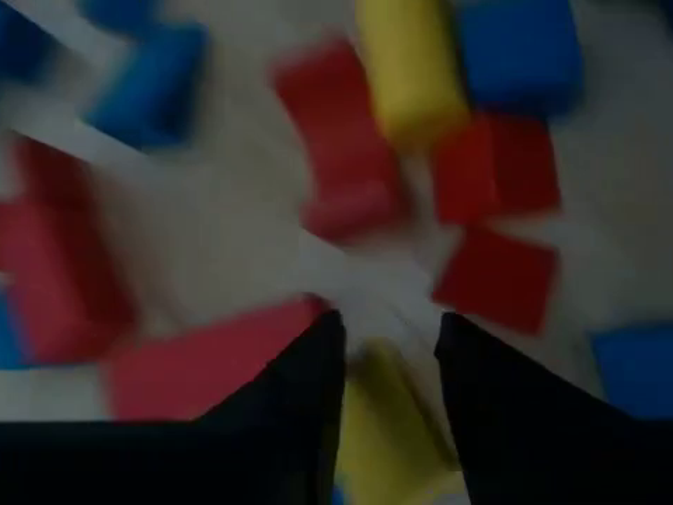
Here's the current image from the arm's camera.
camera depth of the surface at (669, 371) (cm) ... 11.0
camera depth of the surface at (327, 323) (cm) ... 9.5
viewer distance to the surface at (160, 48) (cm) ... 20.0
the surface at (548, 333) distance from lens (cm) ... 14.1
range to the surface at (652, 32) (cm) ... 14.6
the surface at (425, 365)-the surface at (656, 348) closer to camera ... surface at (656, 348)
